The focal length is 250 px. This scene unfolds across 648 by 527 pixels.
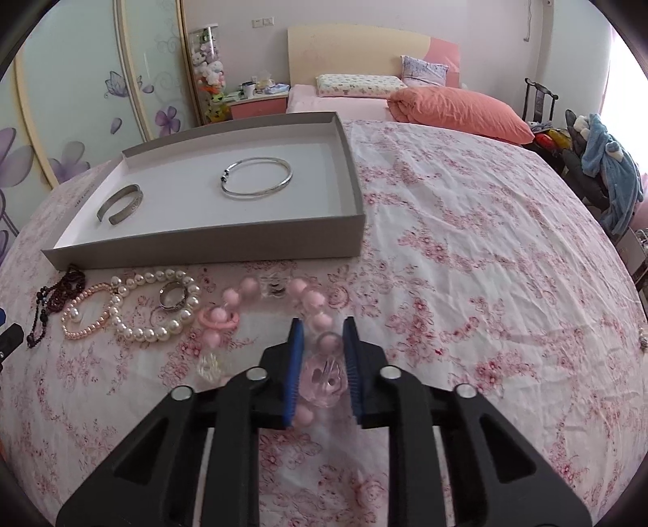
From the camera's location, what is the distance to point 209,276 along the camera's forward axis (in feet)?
0.498

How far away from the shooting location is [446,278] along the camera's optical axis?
14.8 centimetres

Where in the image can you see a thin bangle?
(257, 178)

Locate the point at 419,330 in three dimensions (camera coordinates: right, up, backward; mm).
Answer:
(52, -36, -126)

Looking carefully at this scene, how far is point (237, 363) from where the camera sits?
0.382 ft

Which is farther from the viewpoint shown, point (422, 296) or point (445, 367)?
point (422, 296)

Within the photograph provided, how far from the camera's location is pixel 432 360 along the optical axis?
0.373ft

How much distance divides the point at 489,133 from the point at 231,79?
1970mm

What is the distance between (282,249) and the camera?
14.8 cm

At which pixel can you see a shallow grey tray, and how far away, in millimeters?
[211,245], 142 millimeters

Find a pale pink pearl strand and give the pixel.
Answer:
[83,320]

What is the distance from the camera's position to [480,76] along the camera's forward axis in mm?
1540

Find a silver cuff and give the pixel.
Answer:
(120, 205)

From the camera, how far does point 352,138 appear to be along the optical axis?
282 millimetres

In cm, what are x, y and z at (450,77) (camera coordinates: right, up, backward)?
(110.3, 161.7, -151.8)

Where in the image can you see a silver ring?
(173, 298)

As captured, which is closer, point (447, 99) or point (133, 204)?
point (133, 204)

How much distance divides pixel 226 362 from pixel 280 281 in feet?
0.190

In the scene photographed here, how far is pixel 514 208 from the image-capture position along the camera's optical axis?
0.651 ft

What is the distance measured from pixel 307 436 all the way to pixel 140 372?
0.102m

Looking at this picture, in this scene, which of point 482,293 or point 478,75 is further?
point 478,75

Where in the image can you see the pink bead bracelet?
[312,302]

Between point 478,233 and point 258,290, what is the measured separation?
17.2 centimetres
